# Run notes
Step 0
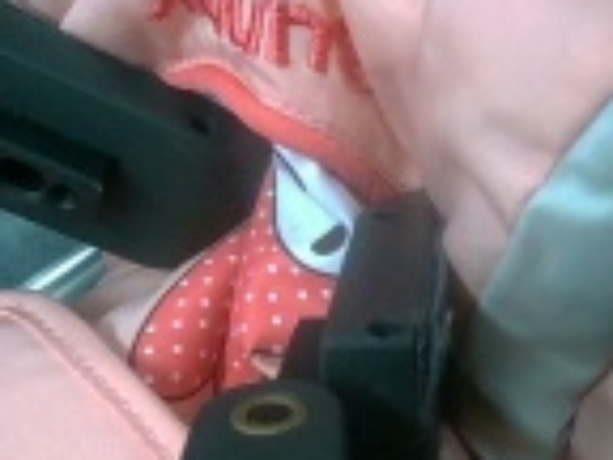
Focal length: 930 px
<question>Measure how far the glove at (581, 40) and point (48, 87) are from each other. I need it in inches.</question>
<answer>The actual distance between the glove at (581, 40) and point (48, 87) is close to 2.3 inches.</answer>
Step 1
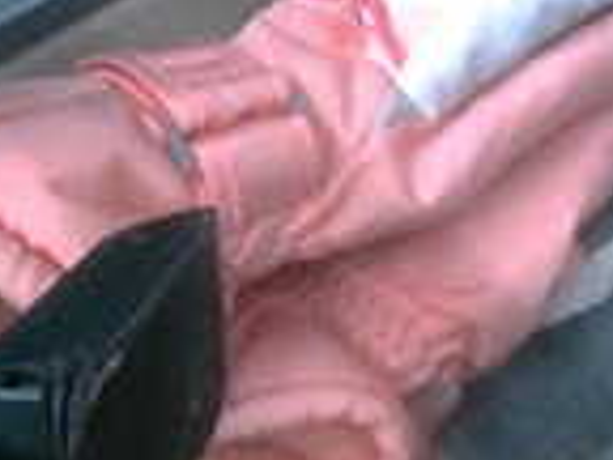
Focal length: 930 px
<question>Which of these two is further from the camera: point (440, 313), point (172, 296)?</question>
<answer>Out of point (440, 313) and point (172, 296), the one further from the camera is point (440, 313).</answer>
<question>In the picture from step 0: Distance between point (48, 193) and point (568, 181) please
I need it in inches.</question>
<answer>Measured in 3D, the distance from point (48, 193) to point (568, 181) is 2.3 inches.</answer>
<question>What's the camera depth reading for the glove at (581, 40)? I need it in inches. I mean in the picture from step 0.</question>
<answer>Measured from the camera, the glove at (581, 40) is 2.8 inches away.</answer>
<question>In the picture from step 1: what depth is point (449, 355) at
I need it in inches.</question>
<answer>The estimated depth of point (449, 355) from the camera is 7.7 inches.</answer>
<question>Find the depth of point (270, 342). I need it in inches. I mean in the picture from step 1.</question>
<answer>The range from the camera to point (270, 342) is 7.4 inches.</answer>
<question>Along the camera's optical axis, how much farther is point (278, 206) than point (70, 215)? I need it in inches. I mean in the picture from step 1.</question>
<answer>Relative to point (70, 215), point (278, 206) is further back by 1.5 inches.</answer>
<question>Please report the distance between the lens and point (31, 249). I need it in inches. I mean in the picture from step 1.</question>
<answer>The z-distance from the camera to point (31, 249) is 5.0 inches.</answer>
